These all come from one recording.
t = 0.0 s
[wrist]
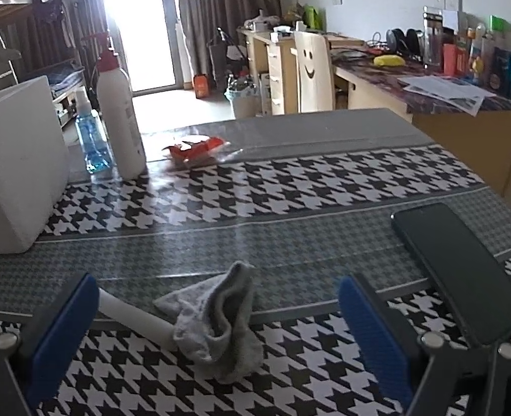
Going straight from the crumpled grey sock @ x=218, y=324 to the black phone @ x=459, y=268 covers 202 mm.
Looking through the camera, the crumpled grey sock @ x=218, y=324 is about 170 mm away.
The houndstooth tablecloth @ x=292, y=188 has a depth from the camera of 355 mm.
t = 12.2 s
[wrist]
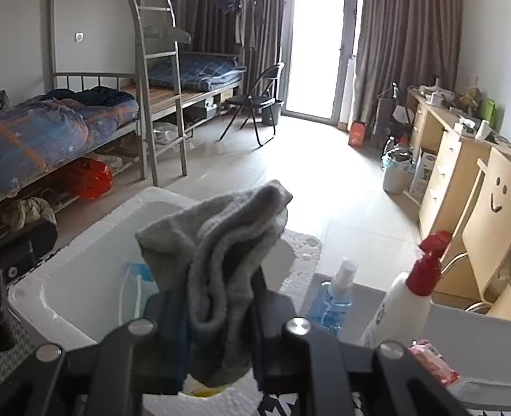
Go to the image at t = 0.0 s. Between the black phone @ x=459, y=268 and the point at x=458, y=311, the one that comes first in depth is the point at x=458, y=311.
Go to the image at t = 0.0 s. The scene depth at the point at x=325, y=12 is 2065 mm.
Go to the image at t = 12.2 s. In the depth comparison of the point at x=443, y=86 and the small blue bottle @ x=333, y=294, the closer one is the small blue bottle @ x=333, y=294.
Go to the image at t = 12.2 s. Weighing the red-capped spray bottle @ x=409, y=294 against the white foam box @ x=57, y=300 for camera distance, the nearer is the white foam box.
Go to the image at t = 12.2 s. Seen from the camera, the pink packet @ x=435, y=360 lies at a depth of 293 mm.
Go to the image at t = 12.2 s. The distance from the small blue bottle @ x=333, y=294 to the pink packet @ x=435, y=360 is 171 mm.
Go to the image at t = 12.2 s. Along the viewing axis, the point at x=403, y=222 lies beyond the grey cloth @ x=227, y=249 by 1921 mm.
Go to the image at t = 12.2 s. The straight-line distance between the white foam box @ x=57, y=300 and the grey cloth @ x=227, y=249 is 164 mm.
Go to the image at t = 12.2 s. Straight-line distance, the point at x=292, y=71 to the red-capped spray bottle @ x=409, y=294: 3747 mm.
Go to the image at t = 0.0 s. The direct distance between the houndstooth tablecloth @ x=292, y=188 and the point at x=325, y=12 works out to 2347 mm.
